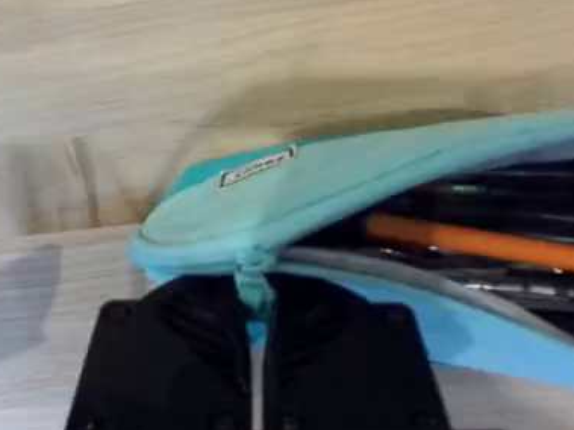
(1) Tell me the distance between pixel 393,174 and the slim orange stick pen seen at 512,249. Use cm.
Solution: 6.8 cm
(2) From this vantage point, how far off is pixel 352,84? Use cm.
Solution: 25.9 cm
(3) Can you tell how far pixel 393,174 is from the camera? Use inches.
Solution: 7.4 in
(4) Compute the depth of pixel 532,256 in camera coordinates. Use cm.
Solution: 22.2 cm
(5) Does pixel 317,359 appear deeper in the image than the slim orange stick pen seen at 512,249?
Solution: no
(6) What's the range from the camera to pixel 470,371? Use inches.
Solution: 10.5 in
